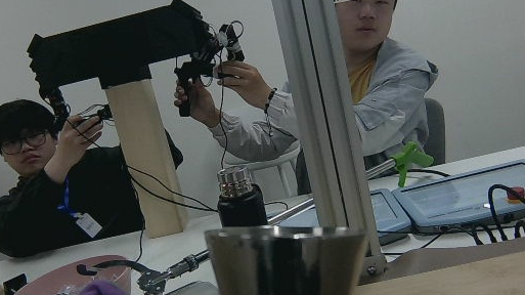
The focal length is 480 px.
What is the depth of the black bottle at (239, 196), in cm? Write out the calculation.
Actual size ≈ 6.3 cm
Edges: (220, 197), (261, 195)
Size in the image = sqrt((261 - 220)^2 + (197 - 195)^2) = 41 px
Distance from the camera = focal length * actual size / size in the image = 480 * 6.3 / 41 = 73.8 cm
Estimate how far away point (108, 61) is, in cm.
113.2
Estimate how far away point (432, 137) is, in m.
1.512
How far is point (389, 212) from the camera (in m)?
0.913
